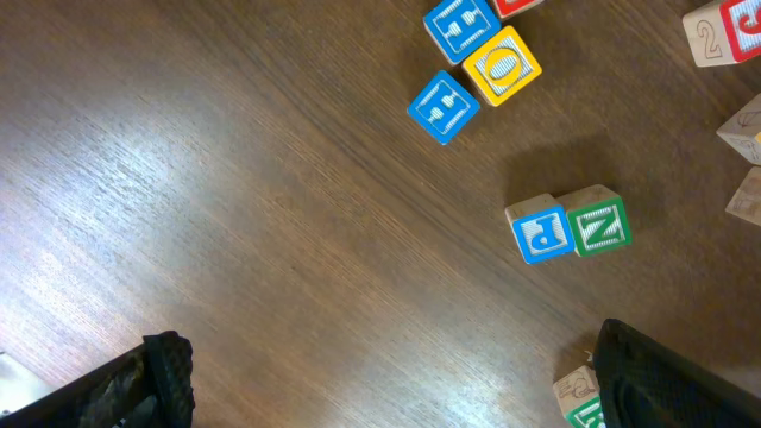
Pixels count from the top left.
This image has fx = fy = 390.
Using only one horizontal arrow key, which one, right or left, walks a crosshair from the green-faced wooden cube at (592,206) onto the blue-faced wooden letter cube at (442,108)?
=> Left.
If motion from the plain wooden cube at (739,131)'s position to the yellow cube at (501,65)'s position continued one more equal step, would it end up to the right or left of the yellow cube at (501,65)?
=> Left.
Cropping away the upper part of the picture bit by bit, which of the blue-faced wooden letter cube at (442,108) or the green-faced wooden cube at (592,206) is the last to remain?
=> The green-faced wooden cube.
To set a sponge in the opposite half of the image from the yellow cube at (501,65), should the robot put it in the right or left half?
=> Left.
